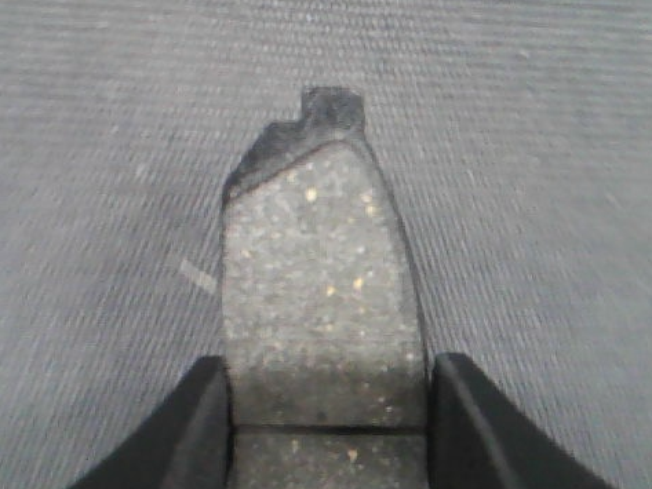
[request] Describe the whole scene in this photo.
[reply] A long grey item with pale and yellowish specks and a dark, stubby tip lies on a dark grey, ribbed-looking surface. Two dark gripper fingers reach in from the bottom edge, one on each side of it. The picture is slightly blurry and its colours are muted.
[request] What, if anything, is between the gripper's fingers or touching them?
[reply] A grey, speckled item with a dark tip
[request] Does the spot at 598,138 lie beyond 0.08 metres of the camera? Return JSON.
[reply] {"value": true}
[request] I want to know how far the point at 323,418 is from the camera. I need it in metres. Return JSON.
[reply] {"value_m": 0.112}
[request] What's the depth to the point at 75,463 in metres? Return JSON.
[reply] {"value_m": 0.152}
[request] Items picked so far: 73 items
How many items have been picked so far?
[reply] 73 items
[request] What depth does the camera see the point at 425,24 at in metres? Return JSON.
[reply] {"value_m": 0.162}
